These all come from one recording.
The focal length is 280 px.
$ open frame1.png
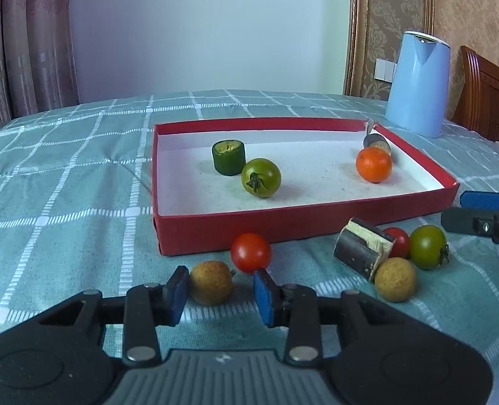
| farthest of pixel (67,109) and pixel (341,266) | pixel (67,109) |
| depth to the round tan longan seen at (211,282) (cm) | 14 |
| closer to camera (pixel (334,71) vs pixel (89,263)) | pixel (89,263) |
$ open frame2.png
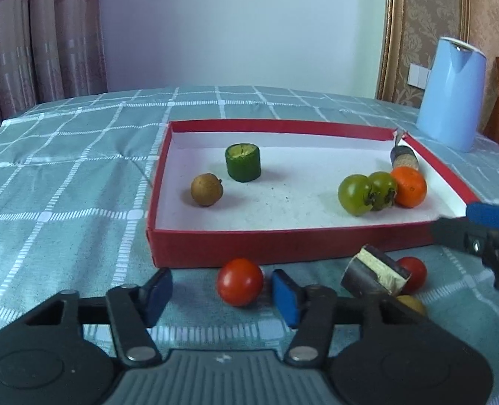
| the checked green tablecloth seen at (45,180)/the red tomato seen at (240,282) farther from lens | checked green tablecloth |
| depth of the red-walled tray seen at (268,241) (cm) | 16 |
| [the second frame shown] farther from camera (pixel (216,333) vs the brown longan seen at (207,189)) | brown longan seen at (207,189) |
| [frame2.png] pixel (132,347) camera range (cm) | 6 |
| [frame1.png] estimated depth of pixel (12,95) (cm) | 65 |
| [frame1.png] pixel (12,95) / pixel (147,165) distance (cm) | 88 |
